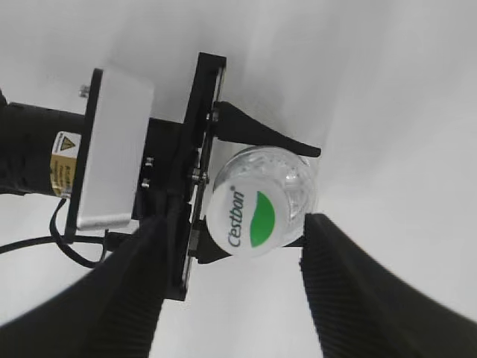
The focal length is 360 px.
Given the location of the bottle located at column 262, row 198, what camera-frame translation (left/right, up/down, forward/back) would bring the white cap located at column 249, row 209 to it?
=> Right 0.5 cm; up 0.4 cm; back 0.1 cm
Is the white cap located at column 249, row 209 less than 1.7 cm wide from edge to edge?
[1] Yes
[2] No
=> 2
